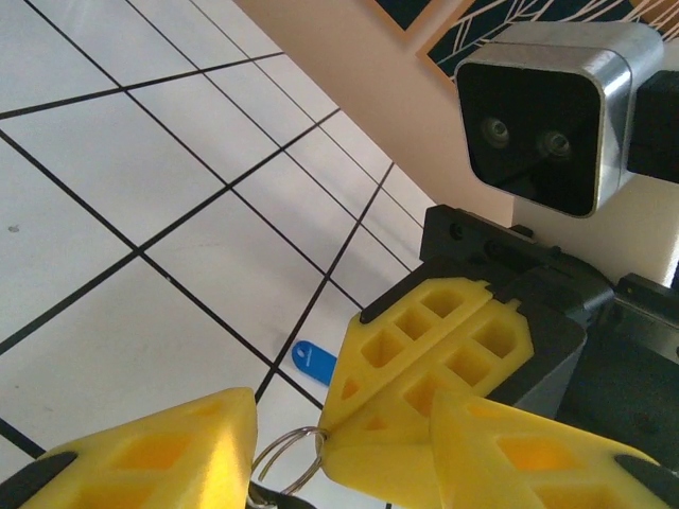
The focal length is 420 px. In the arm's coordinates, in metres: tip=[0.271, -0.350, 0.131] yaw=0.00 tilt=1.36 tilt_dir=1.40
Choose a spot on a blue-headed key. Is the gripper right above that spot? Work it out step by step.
Blue-headed key: pixel (312, 362)
Where the gripper would land: below the image
Offset right in the image ~ 0.070 m
Offset up in the image ~ 0.104 m
Image right, in the arm's axes = (cos(yaw), sin(yaw)) = (cos(0.00), sin(0.00)) = (1.000, 0.000)
Image up, in the arm's axes = (-sin(yaw), cos(yaw)) = (0.000, 1.000)
Move = offset right * image right + offset up * image up = 0.070 * (1.000, 0.000) + 0.104 * (0.000, 1.000) = (0.070, 0.104) m
Goal = tip + move = (0.271, -0.350) + (0.070, 0.104) = (0.341, -0.246) m
Length of the move = sqrt(0.070**2 + 0.104**2) = 0.125 m
Lined up (within 0.02 m)? 0.125 >= 0.02, so no
